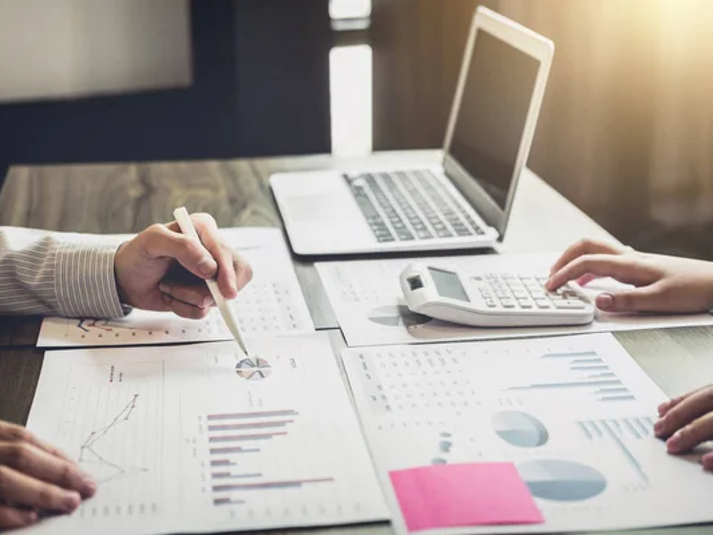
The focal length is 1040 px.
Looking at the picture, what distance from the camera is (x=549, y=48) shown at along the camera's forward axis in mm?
1323

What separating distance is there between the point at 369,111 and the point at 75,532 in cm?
204

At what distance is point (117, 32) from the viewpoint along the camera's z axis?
2.57 m

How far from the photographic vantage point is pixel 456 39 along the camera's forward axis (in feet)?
8.02

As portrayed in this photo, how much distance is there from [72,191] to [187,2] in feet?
3.57

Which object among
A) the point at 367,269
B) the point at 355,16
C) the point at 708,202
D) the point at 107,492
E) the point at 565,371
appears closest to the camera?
the point at 107,492

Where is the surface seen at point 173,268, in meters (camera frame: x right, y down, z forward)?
(-0.21, 0.00, 1.19)

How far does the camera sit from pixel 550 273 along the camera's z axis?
1.26 m

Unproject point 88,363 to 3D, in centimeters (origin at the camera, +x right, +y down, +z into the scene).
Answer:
(-27, 10, 105)

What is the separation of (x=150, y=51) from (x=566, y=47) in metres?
1.05

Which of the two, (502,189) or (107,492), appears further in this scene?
(502,189)

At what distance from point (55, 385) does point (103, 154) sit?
1.71 metres

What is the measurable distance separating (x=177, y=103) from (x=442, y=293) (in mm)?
1642

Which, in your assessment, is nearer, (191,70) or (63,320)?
(63,320)

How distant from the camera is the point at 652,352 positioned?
3.52 ft

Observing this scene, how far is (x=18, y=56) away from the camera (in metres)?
2.52

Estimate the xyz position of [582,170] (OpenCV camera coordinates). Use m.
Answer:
(0.50, -0.21, 2.27)

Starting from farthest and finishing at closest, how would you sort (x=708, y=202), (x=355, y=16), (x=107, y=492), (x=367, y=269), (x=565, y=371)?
(x=355, y=16) → (x=708, y=202) → (x=367, y=269) → (x=565, y=371) → (x=107, y=492)

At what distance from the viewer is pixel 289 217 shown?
149 centimetres

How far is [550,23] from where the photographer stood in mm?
2224

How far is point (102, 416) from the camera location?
3.07 ft

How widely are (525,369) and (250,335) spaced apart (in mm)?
297
